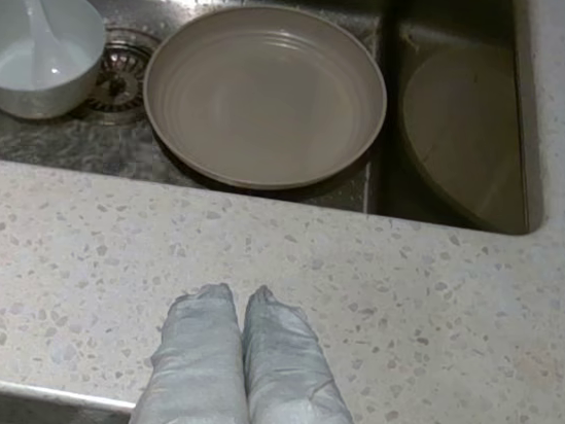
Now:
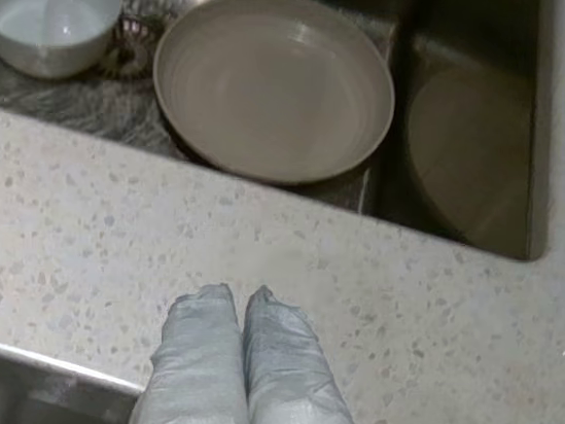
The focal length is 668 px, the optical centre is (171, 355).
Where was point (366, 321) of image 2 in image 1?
[366, 315]
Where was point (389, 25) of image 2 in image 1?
[373, 18]
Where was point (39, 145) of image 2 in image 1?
[27, 187]
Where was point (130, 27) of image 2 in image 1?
[118, 58]
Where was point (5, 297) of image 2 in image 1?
[9, 337]
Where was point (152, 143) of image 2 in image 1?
[154, 166]
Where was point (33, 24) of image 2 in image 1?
[23, 69]
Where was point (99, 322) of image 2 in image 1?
[101, 350]
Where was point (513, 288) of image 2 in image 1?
[514, 263]
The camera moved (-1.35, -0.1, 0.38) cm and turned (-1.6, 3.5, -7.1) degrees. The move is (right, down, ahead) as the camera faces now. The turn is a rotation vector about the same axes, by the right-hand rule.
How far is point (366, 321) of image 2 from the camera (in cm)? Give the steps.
Same point in image 1: (366, 315)
Lens distortion: small
With the camera's turn undone = (366, 315) rotated by (1.6, -3.5, 7.1) degrees = (327, 319)
Disparity in x = 327 − 366 = -39 px
Pixels from centre = 327 − 171 = 156 px
Depth = (focal length × move right − pixels from centre × move ahead) ÷ disparity = (668 × (-1.35) − 156 × 0.38) ÷ (-39) = (-901.8 − 59.28) ÷ (-39) = -961.08 ÷ (-39) = 24.6 cm
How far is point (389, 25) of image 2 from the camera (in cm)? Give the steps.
Same point in image 1: (373, 18)
Lens distortion: small
With the camera's turn undone = (373, 18) rotated by (1.6, -3.5, 7.1) degrees = (373, 26)
Disparity in x = 373 − 389 = -16 px
Pixels from centre = 373 − 171 = 202 px
Depth = (focal length × move right − pixels from centre × move ahead) ÷ disparity = (668 × (-1.35) − 202 × 0.38) ÷ (-16) = (-901.8 − 76.76) ÷ (-16) = -978.56 ÷ (-16) = 61.2 cm
